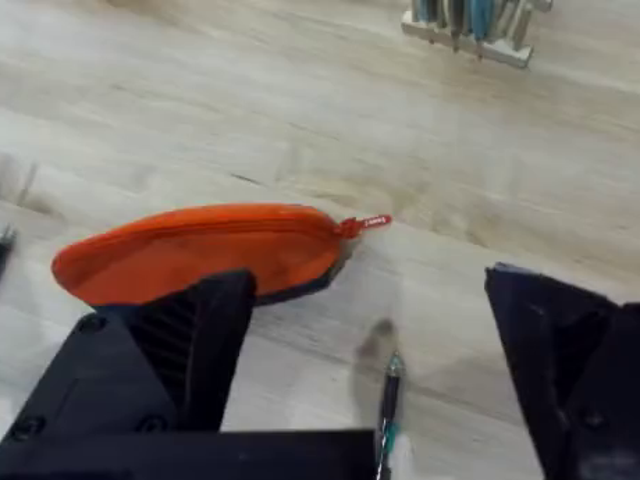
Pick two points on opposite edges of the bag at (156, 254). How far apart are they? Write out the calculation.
Physical span ≈ 21.9 cm
Opposite edges: (57, 255), (342, 253)
Apparent span = sqrt((342 - 57)^2 + (255 - 253)^2) = 285 px
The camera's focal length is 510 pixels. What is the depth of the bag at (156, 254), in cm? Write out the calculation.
Distance = focal length * physical span / apparent span = 510 * 21.9 / 285 = 39.2 cm
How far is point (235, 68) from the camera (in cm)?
51.8
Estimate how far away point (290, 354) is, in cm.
44.4
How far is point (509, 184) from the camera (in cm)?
46.3
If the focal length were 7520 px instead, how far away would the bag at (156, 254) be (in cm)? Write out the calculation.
Distance = focal length * physical span / apparent span = 7520 * 21.9 / 285 = 577.9 cm
